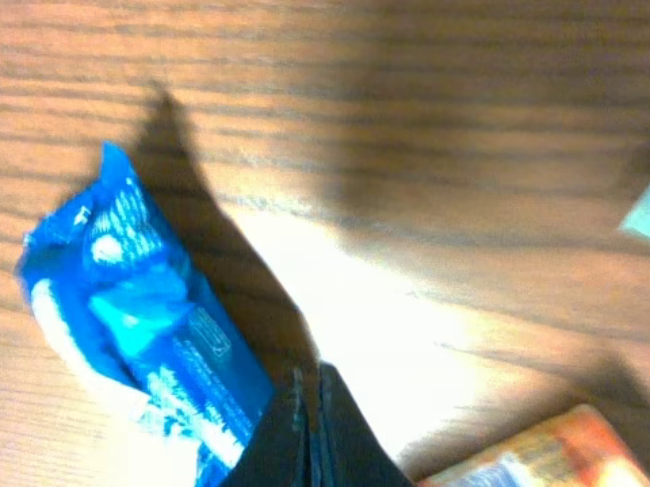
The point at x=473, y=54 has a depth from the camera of 112 millimetres.
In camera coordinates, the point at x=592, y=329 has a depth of 128 millimetres.
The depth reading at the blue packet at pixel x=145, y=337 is 112 millimetres.
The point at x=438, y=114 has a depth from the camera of 117 millimetres.
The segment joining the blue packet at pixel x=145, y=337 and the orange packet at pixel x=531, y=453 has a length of 115 millimetres.
